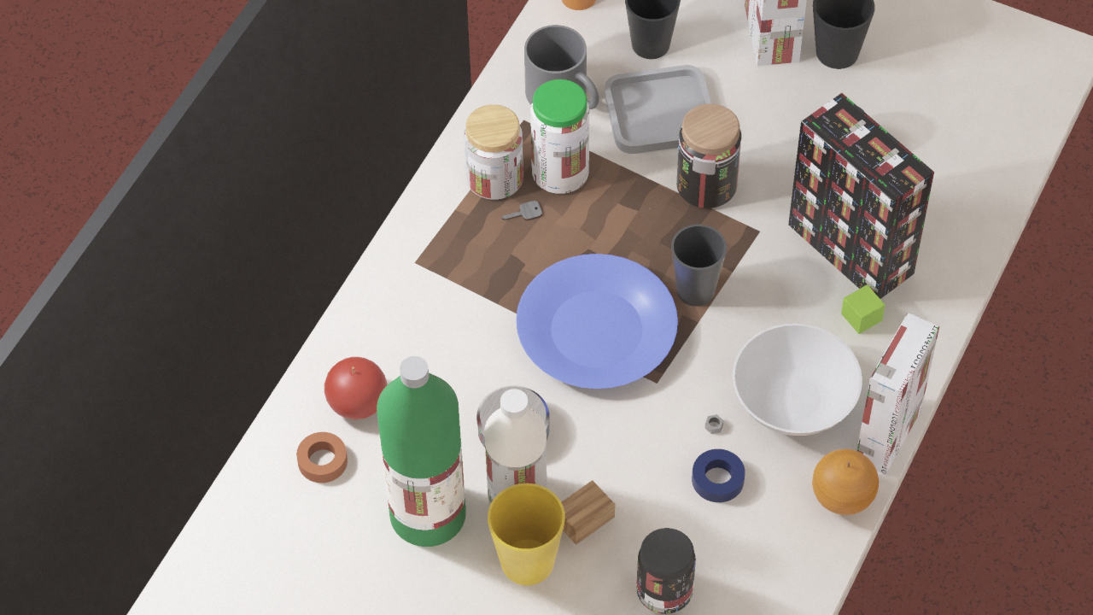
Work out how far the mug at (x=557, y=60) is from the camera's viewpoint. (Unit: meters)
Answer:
About 3.27 m from the camera.
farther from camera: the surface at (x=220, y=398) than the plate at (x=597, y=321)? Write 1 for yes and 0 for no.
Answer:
1
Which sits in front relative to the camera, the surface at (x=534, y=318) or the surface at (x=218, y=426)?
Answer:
The surface at (x=534, y=318) sits closer.
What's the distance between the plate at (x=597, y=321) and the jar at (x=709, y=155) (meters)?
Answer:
Around 0.24 m, point to point.
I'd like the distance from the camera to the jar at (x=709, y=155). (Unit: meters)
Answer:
The depth is 3.07 m.
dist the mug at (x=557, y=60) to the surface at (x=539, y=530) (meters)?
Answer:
Roughly 0.69 m in a straight line.
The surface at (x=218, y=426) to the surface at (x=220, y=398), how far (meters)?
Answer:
Close to 0.05 m.
